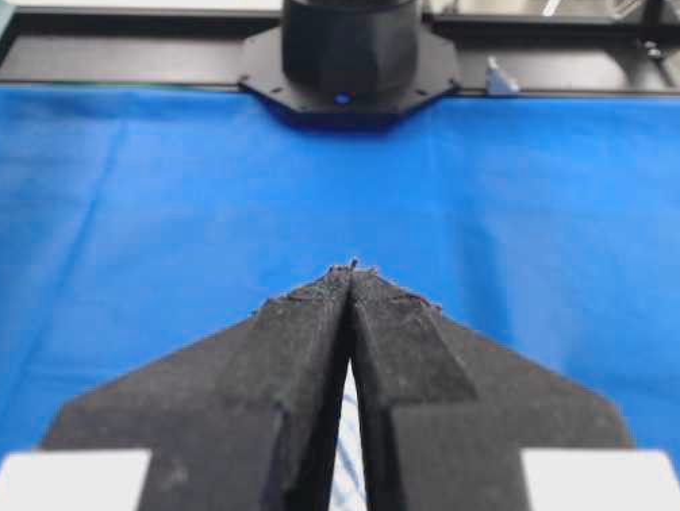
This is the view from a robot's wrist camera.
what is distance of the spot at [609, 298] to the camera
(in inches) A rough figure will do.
Close to 24 in.
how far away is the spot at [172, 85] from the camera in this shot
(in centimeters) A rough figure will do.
About 82 cm.
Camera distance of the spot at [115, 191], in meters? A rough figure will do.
Around 0.70 m.
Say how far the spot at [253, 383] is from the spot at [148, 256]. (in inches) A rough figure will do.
Best guess: 22 in.
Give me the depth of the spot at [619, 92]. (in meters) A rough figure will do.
Depth: 0.82 m.
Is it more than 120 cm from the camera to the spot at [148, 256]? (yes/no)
no
